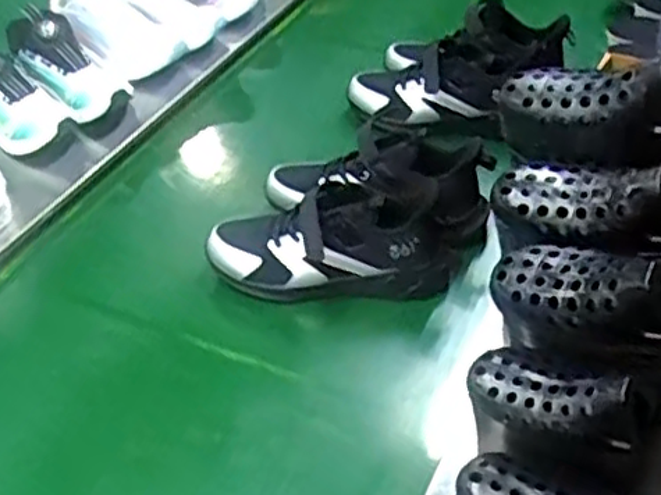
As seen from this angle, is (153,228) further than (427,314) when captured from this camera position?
Yes

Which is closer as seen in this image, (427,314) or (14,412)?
(14,412)

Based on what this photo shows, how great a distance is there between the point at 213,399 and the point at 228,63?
64.4 cm

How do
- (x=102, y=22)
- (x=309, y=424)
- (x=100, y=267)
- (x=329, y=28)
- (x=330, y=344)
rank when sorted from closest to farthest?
1. (x=309, y=424)
2. (x=330, y=344)
3. (x=100, y=267)
4. (x=102, y=22)
5. (x=329, y=28)

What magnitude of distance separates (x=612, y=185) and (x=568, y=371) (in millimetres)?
147

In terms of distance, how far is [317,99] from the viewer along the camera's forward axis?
49.13 inches

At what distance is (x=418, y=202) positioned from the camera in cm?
84.4

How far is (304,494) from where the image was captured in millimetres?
709

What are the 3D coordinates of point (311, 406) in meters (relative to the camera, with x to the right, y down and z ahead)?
(-0.018, 0.152, 0.785)

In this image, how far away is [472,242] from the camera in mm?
932

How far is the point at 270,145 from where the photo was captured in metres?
1.220

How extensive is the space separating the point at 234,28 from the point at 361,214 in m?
0.587

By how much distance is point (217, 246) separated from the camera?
2.964 ft

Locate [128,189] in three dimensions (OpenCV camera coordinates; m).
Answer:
(-0.263, -0.075, 1.079)

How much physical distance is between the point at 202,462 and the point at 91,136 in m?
0.551

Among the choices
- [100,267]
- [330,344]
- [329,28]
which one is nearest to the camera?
[330,344]

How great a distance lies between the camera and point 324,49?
4.488 ft

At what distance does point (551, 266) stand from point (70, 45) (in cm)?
76.0

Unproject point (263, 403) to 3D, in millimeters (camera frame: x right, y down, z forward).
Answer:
(-63, 149, 786)

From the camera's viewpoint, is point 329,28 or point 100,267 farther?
point 329,28

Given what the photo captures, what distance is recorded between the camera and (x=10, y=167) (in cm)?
107.3

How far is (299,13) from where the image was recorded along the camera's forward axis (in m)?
1.388

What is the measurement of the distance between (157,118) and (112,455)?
1.921ft
